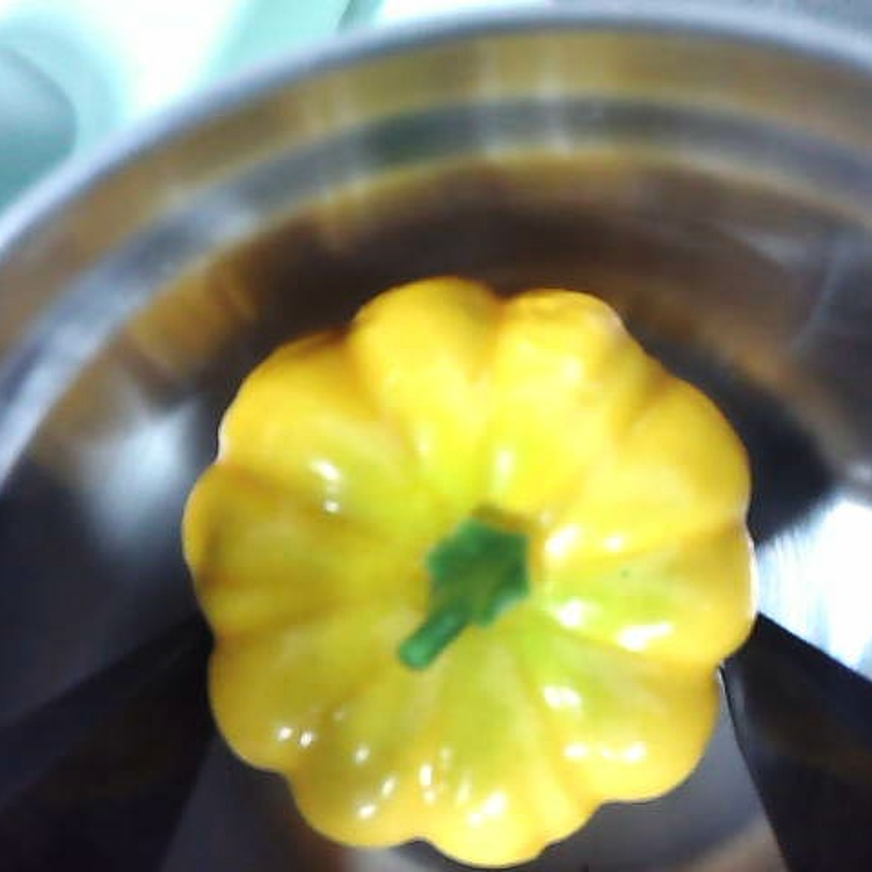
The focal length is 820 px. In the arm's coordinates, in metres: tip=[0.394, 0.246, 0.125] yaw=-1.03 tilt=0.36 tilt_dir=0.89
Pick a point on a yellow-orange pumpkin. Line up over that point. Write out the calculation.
Yellow-orange pumpkin: pixel (476, 562)
Spot straight below the gripper: (478, 630)
Error right in the image ≈ 0.002 m
Error up in the image ≈ 0.014 m
Image right, in the arm's axes = (cos(yaw), sin(yaw)) = (cos(-1.03), sin(-1.03)) = (0.515, -0.857)
Image up, in the arm's axes = (-sin(yaw), cos(yaw)) = (0.857, 0.515)
Move = error right × image right + error up × image up = 0.002 × (0.515, -0.857) + 0.014 × (0.857, 0.515) = (0.013, 0.005) m
Target = tip + move = (0.394, 0.246) + (0.013, 0.005) = (0.407, 0.251) m
Length of the move = √(0.013² + 0.005²) = 0.014 m
Lined up already (within 0.02 m)? 0.014 < 0.02, so yes
